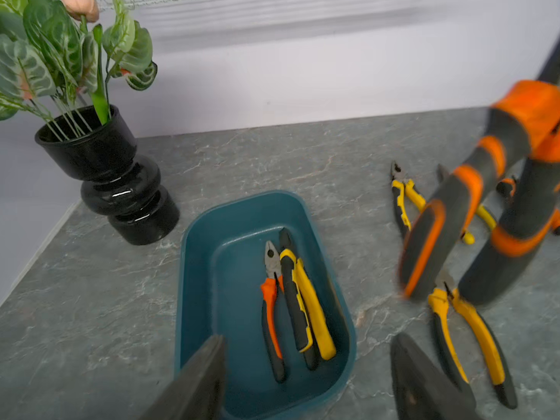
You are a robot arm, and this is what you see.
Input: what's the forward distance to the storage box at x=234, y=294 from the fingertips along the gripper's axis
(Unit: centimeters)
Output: Measured along the approach axis, the fingertips are short of the storage box at x=234, y=294 by 19 centimeters.
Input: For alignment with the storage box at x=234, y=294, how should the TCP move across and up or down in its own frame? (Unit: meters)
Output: Aligning the claw with the storage box at x=234, y=294 in the gripper's frame takes 0.09 meters left and 0.17 meters down.
